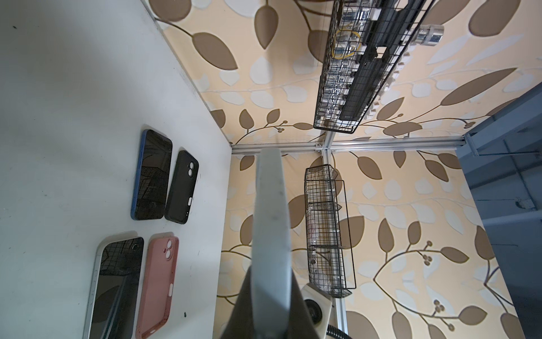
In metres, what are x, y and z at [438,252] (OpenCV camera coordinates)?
(0.580, 0.267, 0.652)

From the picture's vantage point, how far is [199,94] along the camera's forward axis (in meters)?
0.570

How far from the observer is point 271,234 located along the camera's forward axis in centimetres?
6.9

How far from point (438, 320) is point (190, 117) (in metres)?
0.927

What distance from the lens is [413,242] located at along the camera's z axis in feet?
2.201

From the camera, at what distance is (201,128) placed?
0.547 meters

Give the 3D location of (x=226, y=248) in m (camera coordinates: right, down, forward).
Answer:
(-0.173, 0.287, 0.738)

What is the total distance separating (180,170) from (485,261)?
0.987m

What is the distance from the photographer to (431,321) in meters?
0.587

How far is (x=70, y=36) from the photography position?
0.226 meters

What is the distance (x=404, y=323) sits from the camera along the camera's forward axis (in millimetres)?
592

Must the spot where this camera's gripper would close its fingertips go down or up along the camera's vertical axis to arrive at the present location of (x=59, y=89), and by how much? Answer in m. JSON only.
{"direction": "up", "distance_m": 0.135}

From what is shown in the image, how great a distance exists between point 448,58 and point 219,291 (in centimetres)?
93.7

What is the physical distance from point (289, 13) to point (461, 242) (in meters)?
0.867

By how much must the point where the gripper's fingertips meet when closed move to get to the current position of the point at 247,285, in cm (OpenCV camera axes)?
(-0.8, -0.7, -1.7)

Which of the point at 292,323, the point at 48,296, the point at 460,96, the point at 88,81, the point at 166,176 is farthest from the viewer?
the point at 460,96

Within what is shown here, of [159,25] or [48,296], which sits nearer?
[48,296]

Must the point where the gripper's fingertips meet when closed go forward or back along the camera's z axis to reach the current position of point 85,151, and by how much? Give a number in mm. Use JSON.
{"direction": "forward", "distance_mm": 144}

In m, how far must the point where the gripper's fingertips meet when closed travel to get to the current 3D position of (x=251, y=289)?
0.032

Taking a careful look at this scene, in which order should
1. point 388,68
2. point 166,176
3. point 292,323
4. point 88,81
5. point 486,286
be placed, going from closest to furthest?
point 292,323 < point 88,81 < point 388,68 < point 166,176 < point 486,286

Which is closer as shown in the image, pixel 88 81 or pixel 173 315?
pixel 88 81

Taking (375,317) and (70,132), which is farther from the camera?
(375,317)

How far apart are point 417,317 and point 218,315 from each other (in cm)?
64.9

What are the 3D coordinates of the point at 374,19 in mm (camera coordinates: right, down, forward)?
(131, -177, 238)

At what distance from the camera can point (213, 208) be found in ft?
2.003

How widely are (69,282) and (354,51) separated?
0.455m

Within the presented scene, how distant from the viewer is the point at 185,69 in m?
0.495
